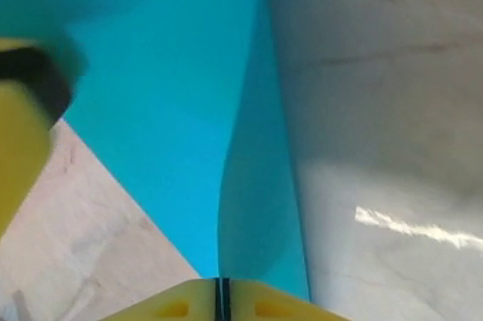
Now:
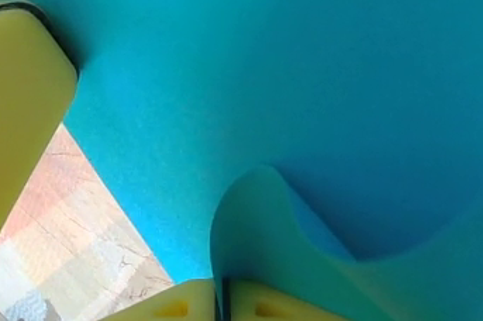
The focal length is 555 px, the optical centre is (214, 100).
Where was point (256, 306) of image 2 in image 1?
on the gripper
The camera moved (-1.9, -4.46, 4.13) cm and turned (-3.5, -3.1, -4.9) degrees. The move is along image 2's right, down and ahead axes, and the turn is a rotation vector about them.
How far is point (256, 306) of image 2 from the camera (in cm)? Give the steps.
Same point in image 1: it moves with the camera, so can't triangulate
Depth by eye ≈ 7.9 cm
